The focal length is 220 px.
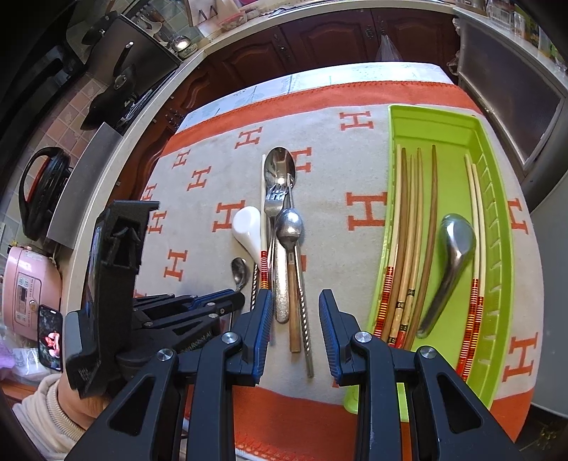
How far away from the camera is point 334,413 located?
0.499 feet

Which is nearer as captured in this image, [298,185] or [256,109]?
[298,185]

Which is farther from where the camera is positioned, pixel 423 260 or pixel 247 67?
pixel 247 67

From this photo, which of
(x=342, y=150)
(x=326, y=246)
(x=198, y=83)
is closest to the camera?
(x=326, y=246)

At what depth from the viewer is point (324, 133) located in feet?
0.890

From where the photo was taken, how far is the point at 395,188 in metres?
0.200

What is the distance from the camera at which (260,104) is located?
1.185 feet

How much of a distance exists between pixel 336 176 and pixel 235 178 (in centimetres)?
14.7

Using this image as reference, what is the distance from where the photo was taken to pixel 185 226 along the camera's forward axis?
0.303 m

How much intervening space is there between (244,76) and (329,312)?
107.5 centimetres

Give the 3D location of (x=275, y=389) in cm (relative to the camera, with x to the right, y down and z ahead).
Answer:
(-1.8, 14.3, 17.9)

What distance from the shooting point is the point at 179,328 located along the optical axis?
4.87 inches

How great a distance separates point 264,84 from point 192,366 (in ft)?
1.772

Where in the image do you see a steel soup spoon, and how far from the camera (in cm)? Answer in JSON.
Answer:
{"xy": [451, 255], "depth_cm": 14.5}

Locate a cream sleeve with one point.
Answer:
(43, 418)

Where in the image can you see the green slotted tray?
[497,199]

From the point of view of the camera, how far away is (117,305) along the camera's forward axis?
8.8cm

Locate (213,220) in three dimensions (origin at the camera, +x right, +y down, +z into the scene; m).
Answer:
(-0.110, -0.033, 0.284)

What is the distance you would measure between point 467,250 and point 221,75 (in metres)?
1.113

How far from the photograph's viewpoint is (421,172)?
0.655 ft
